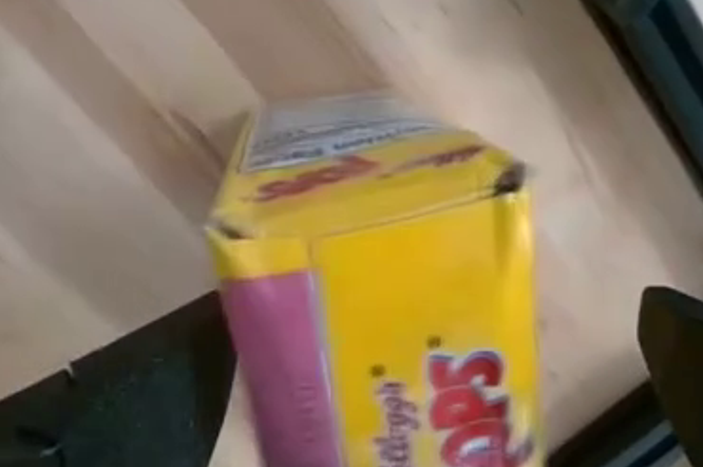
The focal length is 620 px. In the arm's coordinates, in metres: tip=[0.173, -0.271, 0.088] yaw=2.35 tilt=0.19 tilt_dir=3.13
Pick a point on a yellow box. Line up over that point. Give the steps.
Yellow box: at (369, 232)
Going straight down, the gripper lands at: (446, 311)
Error right in the picture ≈ -0.016 m
Error up in the picture ≈ 0.022 m
Picture right, in the arm's axes = (cos(yaw), sin(yaw)) = (cos(2.35), sin(2.35)) = (-0.703, 0.711)
Picture up, in the arm's axes = (-sin(yaw), cos(yaw)) = (-0.711, -0.703)
Move = error right × picture right + error up × picture up = -0.016 × (-0.703, 0.711) + 0.022 × (-0.711, -0.703) = (-0.004, -0.027) m
New position = tip + move = (0.173, -0.271) + (-0.004, -0.027) = (0.169, -0.298) m
Distance to move = √((-0.004)² + (-0.027)²) = 0.027 m
Lined up to begin with (within 0.02 m)? 0.027 ≥ 0.02, so no
